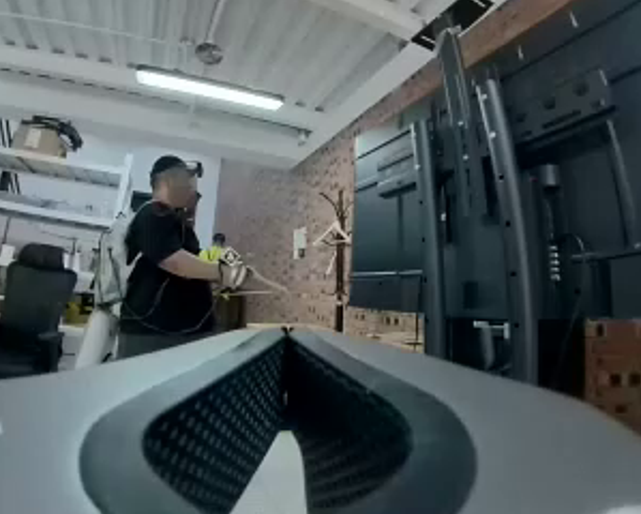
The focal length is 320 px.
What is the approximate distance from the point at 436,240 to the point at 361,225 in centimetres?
44.2

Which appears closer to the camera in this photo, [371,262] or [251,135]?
[371,262]

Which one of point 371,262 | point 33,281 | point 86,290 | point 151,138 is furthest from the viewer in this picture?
point 151,138

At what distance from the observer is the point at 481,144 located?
62.2cm

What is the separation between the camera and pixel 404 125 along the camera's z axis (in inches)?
38.25

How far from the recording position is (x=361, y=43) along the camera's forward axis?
206.8 centimetres

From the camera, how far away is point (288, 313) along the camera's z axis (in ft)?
10.404

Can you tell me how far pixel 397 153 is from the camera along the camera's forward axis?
2.836 feet

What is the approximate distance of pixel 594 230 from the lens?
1.583 ft

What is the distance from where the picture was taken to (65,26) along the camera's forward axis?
1.621 meters

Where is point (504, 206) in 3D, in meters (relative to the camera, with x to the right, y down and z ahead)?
(0.328, -0.077, 0.537)

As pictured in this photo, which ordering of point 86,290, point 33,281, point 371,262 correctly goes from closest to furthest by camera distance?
point 371,262 → point 33,281 → point 86,290

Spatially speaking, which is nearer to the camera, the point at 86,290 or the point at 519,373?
the point at 519,373

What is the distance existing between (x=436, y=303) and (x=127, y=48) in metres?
2.806

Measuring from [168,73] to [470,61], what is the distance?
189.0 centimetres

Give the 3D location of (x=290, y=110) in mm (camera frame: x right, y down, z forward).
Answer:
(-288, -1437, 2955)

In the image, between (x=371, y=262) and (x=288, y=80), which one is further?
(x=288, y=80)

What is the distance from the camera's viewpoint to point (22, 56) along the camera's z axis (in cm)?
176.1

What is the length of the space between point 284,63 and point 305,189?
4.138ft

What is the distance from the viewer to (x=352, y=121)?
2479mm

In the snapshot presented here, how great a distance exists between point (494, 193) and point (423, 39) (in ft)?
1.772

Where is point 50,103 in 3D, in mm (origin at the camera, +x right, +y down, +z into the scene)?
(-2507, -1283, 2182)

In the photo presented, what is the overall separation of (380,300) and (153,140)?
2.896 metres
